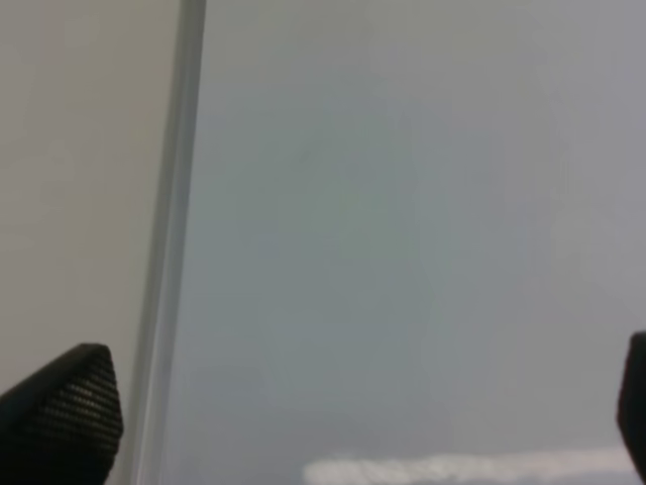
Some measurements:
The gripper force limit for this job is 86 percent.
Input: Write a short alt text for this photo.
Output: Black gripper fingers facing a smooth, pale grey panel
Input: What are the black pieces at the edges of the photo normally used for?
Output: Gripping and holding objects
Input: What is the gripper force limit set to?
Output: 86 percent
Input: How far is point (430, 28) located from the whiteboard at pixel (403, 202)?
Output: 163 mm
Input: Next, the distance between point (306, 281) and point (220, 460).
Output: 124 mm
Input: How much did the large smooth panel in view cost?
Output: I can't tell its price from the photo.
